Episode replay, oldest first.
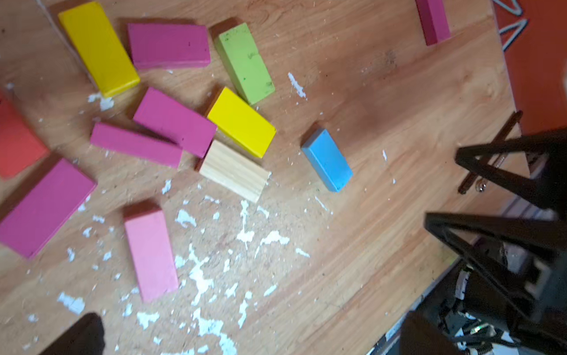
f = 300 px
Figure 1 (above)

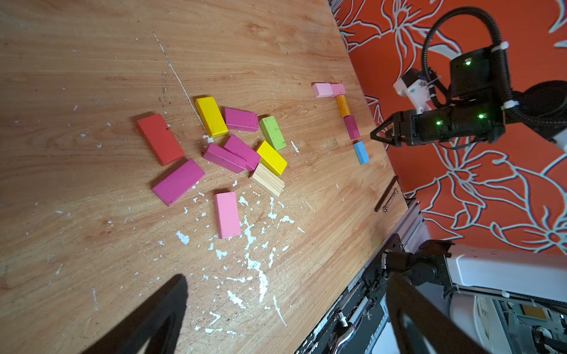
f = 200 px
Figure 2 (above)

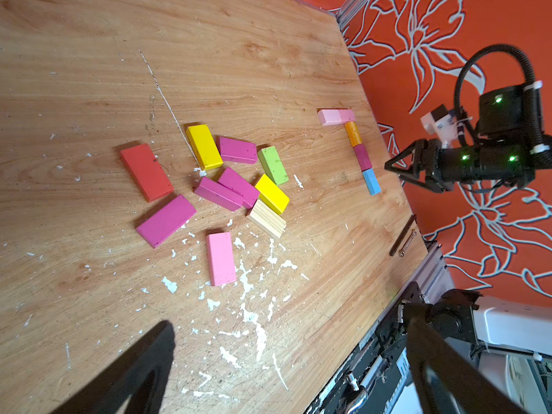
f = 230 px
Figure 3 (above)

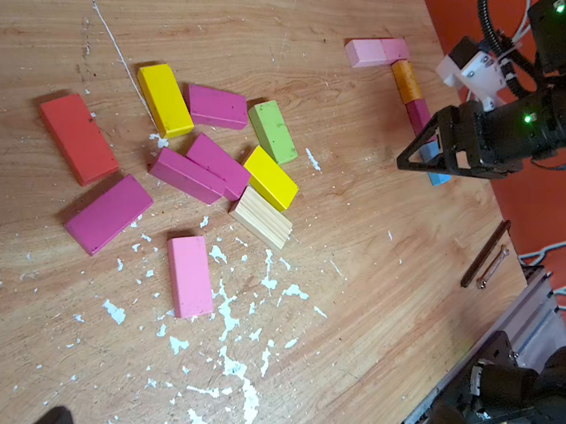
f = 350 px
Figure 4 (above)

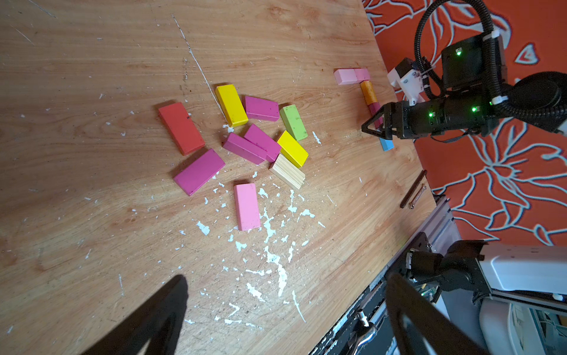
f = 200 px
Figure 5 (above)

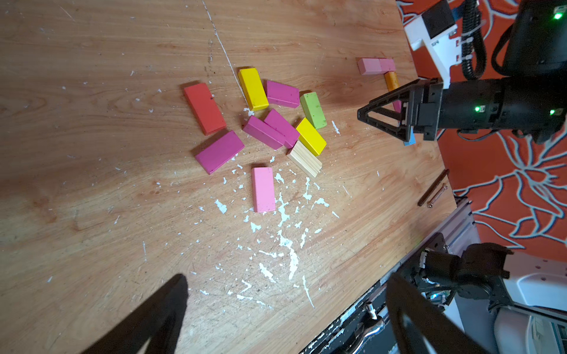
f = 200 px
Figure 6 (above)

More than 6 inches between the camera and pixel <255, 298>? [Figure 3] Yes.
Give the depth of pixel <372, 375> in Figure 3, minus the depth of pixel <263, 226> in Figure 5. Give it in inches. 4.2 inches.
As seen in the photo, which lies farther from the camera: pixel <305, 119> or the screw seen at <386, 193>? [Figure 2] The screw seen at <386, 193>.
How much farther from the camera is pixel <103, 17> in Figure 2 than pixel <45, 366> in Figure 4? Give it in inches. 1.8 inches.
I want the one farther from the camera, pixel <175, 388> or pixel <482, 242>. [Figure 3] Pixel <482, 242>.
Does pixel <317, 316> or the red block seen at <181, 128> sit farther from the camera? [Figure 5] Pixel <317, 316>.
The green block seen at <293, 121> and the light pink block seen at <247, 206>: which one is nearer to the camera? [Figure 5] The light pink block.
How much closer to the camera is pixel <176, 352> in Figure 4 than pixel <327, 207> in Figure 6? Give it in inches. 3.1 inches.
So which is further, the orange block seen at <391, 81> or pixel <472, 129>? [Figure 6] The orange block seen at <391, 81>.
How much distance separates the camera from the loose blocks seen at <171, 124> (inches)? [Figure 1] 8.5 inches.
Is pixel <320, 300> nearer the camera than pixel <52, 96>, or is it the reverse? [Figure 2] Pixel <52, 96>.
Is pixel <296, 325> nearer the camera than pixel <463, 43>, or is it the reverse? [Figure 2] Pixel <296, 325>.
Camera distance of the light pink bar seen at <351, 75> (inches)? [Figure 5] 18.7 inches.
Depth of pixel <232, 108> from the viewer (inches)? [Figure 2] 13.7 inches.
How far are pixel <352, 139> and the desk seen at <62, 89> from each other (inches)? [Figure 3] 19.8 inches.
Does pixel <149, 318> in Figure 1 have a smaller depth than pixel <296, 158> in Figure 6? Yes.
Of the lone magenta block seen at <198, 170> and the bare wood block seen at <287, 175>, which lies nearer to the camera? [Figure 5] The lone magenta block.
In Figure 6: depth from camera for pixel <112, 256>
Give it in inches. 8.2 inches.
